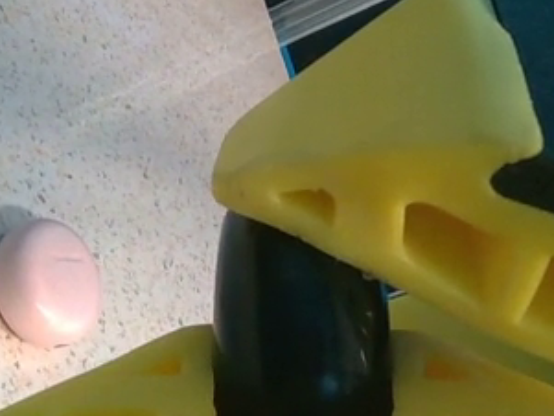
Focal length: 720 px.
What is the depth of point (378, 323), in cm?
7.6
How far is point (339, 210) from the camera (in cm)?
7.4
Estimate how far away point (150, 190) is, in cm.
40.8
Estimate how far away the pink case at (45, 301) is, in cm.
27.0
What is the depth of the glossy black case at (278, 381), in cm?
7.4
